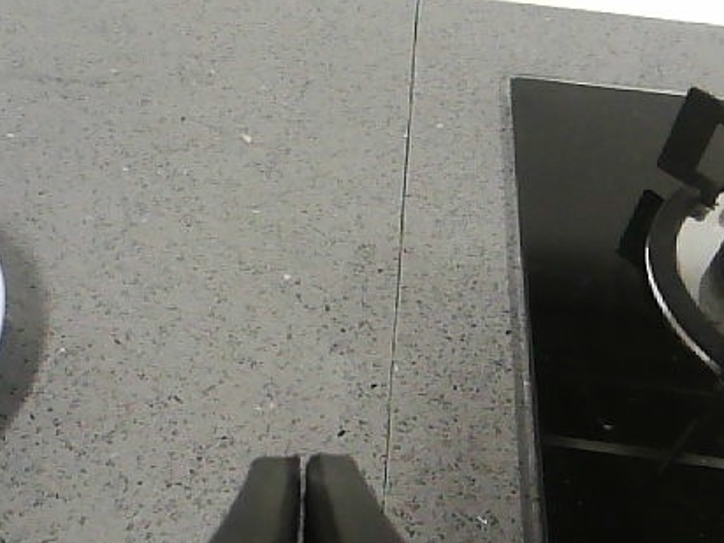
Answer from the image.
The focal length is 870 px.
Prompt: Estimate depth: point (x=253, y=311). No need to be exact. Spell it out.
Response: forty centimetres

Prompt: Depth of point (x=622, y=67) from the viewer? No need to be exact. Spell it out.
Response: fifty-eight centimetres

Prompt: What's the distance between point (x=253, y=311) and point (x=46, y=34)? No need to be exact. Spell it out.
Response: twenty-seven centimetres

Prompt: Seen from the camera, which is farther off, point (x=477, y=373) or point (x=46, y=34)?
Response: point (x=46, y=34)

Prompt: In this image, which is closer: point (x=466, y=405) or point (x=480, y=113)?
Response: point (x=466, y=405)

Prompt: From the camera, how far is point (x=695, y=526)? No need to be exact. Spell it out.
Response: thirty-four centimetres

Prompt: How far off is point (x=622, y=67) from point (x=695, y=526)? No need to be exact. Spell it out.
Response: thirty-four centimetres

